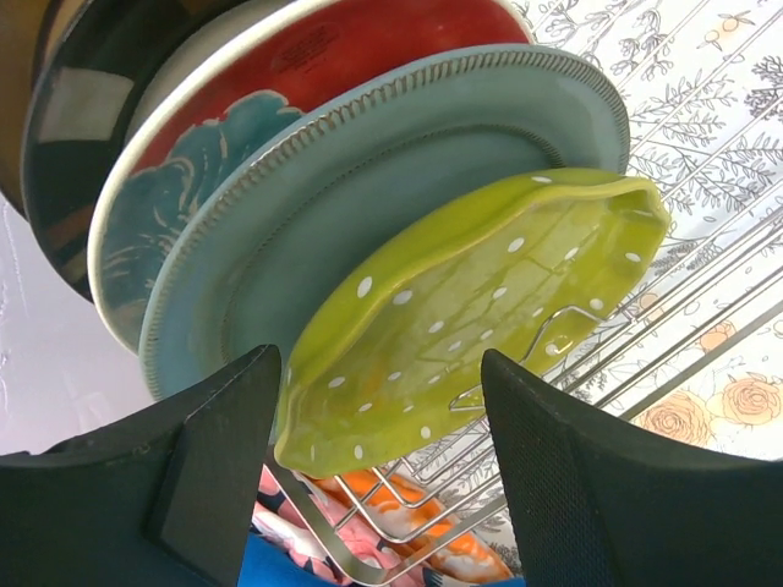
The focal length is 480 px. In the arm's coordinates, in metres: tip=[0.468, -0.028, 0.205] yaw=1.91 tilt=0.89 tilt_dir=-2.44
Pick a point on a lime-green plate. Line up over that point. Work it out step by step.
Lime-green plate: at (469, 281)
Spot straight below the gripper: (434, 333)
Error right in the picture: about 0.016 m
Error up in the picture: about 0.022 m
Picture right, in the arm's axes = (cos(yaw), sin(yaw)) = (cos(1.91), sin(1.91)) = (-0.333, 0.943)
Picture up, in the arm's axes = (-sin(yaw), cos(yaw)) = (-0.943, -0.333)
Move = error right * picture right + error up * picture up = 0.016 * (-0.333, 0.943) + 0.022 * (-0.943, -0.333) = (-0.026, 0.008) m
Goal = tip + move = (0.468, -0.028) + (-0.026, 0.008) = (0.442, -0.020) m
Distance to move = sqrt((-0.026)^2 + 0.008^2) = 0.027 m
Lined up before moving (within 0.02 m)? 0.027 >= 0.02, so no
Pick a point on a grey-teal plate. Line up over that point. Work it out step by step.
Grey-teal plate: at (463, 119)
Spot straight below the gripper: (434, 333)
Error right in the picture: about 0.022 m
Error up in the picture: about 0.074 m
Picture right, in the arm's axes = (cos(yaw), sin(yaw)) = (cos(1.91), sin(1.91)) = (-0.333, 0.943)
Picture up, in the arm's axes = (-sin(yaw), cos(yaw)) = (-0.943, -0.333)
Move = error right * picture right + error up * picture up = 0.022 * (-0.333, 0.943) + 0.074 * (-0.943, -0.333) = (-0.077, -0.004) m
Goal = tip + move = (0.468, -0.028) + (-0.077, -0.004) = (0.391, -0.032) m
Distance to move = sqrt((-0.077)^2 + (-0.004)^2) = 0.077 m
Lined up before moving (within 0.02 m)? 0.077 >= 0.02, so no
